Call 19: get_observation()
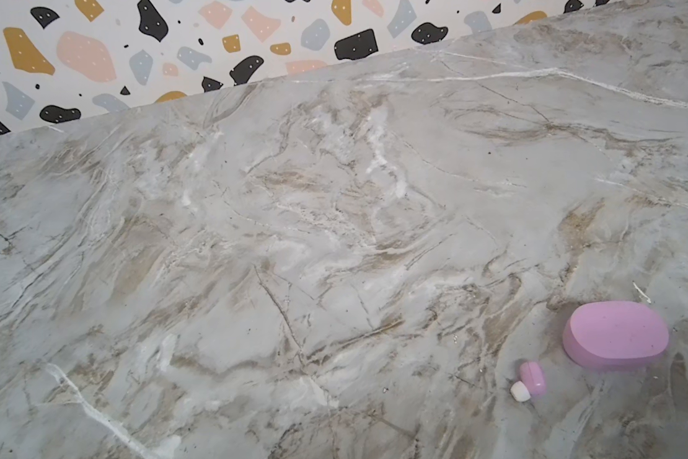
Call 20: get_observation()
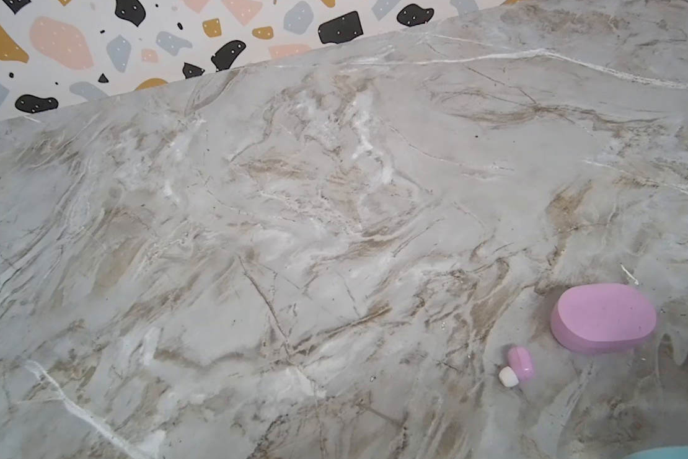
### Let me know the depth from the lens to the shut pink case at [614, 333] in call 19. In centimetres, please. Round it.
From the lens, the shut pink case at [614, 333] in call 19 is about 27 cm away.

